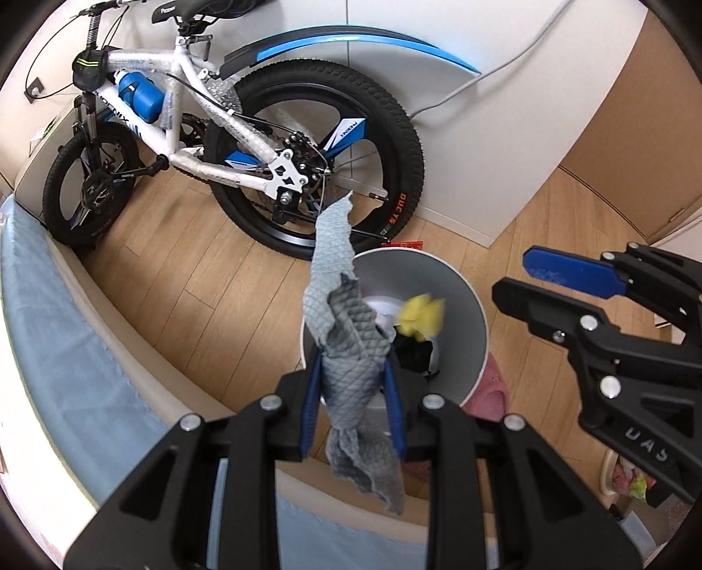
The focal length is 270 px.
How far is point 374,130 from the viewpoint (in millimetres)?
372

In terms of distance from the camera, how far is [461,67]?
0.266 meters

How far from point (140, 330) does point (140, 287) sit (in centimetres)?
13.0

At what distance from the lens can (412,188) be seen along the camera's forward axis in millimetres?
433

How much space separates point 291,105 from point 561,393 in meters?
0.919

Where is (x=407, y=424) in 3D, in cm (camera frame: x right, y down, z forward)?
(1.6, 4.1, 7.1)

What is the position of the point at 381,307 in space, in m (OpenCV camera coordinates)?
(0.059, 0.045, 0.553)

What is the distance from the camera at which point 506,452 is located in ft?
0.180

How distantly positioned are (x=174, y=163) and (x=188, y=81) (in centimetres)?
20.1

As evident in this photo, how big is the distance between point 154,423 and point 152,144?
0.557m

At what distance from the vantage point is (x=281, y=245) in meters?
0.594

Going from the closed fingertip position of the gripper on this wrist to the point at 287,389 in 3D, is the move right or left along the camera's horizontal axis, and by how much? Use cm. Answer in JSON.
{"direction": "left", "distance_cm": 2.3}

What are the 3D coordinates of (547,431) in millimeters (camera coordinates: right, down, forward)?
(500, 376, 479)

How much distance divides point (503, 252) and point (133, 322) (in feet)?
3.475

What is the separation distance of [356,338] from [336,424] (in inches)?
1.54

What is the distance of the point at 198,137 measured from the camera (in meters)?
0.474

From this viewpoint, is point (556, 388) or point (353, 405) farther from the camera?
point (556, 388)

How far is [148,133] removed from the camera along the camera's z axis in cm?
39.3

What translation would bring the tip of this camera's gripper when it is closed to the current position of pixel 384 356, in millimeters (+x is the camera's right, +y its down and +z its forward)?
(13, -6, -24)

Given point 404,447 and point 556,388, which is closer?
point 404,447

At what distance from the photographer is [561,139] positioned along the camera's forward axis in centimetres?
28.0

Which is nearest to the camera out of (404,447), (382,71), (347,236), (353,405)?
(404,447)

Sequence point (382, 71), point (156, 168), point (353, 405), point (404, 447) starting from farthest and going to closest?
1. point (156, 168)
2. point (382, 71)
3. point (353, 405)
4. point (404, 447)

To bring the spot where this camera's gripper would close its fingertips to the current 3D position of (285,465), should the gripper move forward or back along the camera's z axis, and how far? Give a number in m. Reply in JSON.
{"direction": "forward", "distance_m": 0.154}

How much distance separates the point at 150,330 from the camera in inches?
22.71

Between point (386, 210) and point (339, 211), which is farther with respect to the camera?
point (386, 210)

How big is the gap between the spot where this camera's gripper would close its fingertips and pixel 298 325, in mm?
475
